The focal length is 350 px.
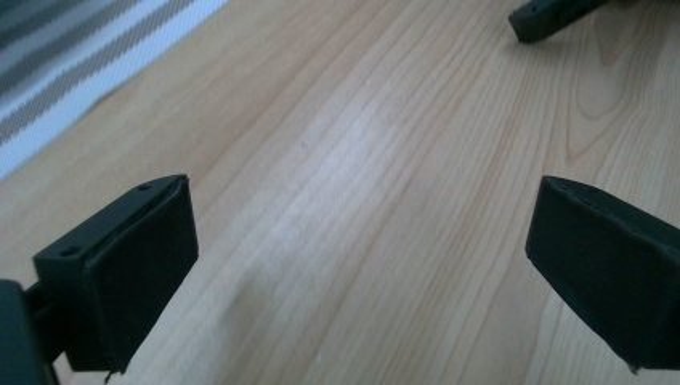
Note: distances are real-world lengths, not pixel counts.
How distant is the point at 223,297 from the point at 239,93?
0.094 m

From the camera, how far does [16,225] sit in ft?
0.437

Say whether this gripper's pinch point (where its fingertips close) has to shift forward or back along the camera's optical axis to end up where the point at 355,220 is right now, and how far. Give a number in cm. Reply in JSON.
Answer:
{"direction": "forward", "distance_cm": 3.0}

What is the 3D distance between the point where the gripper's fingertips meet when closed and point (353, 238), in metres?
0.032

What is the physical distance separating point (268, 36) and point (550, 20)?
142mm

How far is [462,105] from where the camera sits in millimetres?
170

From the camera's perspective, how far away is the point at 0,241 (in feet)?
0.427

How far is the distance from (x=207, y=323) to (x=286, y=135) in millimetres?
83

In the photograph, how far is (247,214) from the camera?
140 mm

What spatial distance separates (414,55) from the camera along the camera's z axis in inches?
7.17

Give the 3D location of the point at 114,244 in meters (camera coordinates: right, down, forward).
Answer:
(-0.039, 0.009, 0.060)

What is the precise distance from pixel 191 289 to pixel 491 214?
12.3cm

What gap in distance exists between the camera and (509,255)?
0.139 metres

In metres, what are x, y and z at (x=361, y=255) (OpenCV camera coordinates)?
(0.008, 0.025, 0.136)

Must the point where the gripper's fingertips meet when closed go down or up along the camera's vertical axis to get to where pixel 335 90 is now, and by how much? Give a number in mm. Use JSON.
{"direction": "up", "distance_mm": 52}

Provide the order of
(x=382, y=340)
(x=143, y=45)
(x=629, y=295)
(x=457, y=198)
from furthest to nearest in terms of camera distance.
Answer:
(x=143, y=45) → (x=457, y=198) → (x=382, y=340) → (x=629, y=295)

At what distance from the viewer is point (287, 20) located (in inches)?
7.40

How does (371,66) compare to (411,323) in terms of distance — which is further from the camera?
(371,66)

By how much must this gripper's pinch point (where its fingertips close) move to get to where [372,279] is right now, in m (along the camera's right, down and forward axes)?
(0.003, 0.031, 0.021)

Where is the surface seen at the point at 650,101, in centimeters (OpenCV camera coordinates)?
(15.9, -4.7, 17.8)

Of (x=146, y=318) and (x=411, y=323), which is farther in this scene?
(x=411, y=323)

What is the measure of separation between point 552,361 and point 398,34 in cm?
16.6

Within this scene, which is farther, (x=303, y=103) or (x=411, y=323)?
(x=303, y=103)

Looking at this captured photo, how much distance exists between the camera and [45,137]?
150 millimetres

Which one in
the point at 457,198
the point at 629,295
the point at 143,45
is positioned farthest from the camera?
the point at 143,45

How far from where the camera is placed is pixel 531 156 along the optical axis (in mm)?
159
